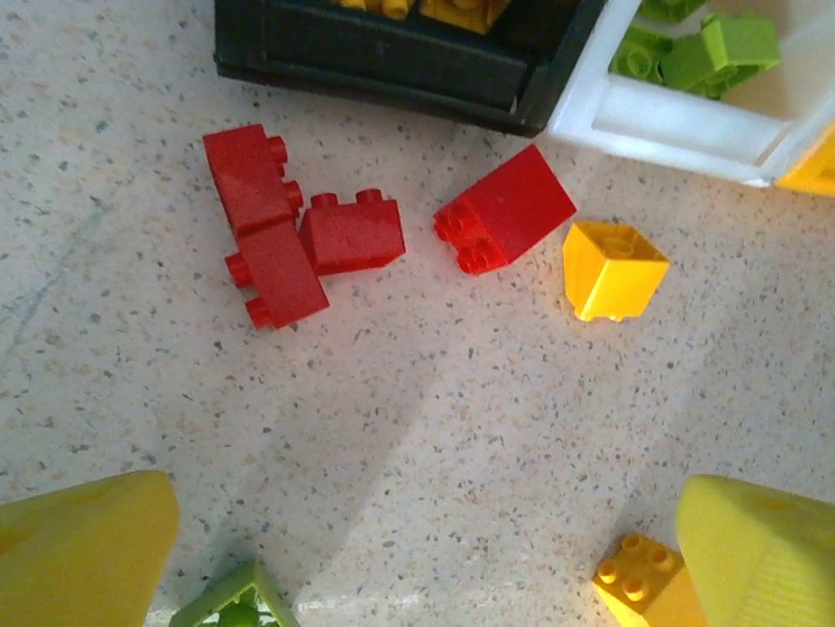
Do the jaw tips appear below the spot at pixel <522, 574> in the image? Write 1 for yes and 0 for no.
0.
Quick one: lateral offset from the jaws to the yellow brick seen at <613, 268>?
Roughly 0.075 metres right for the yellow brick seen at <613, 268>.
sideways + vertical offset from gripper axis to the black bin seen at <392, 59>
In the tool frame, pointing the fingers straight at the black bin seen at <392, 59> calls for a shift of 0.012 metres left and 0.071 metres up.
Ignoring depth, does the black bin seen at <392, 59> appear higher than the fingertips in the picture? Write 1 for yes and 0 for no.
1.
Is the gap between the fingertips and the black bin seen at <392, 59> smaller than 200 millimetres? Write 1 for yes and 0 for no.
1
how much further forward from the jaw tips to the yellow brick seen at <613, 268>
The yellow brick seen at <613, 268>: 0.123 metres.
